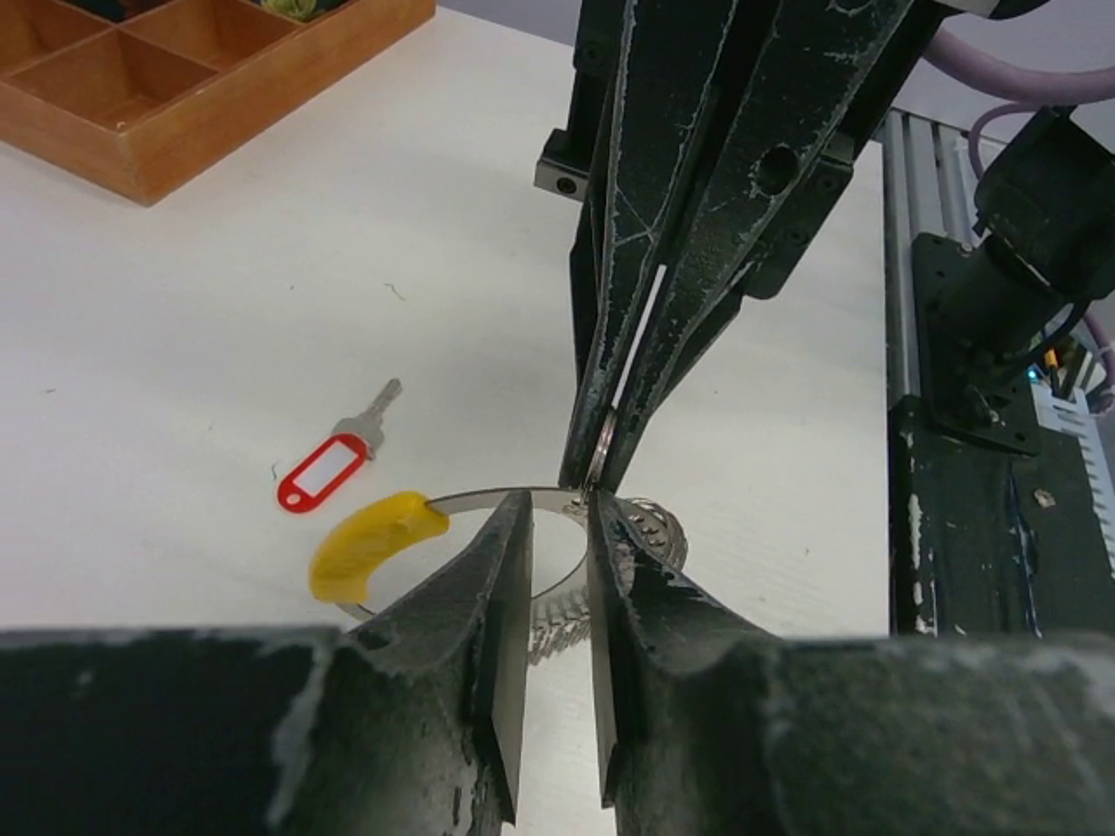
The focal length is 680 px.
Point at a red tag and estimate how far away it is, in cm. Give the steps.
Position in the image: (307, 486)
Edges: (283, 507), (359, 439)
Apparent size = sqrt((359 - 283)**2 + (507 - 439)**2) = 102 px
Real size ~ 4.8 cm
Depth = focal length * real size / apparent size = 680 * 4.8 / 102 = 32.0 cm
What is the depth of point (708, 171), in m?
0.14
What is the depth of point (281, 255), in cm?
40.8
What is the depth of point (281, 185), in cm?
44.5
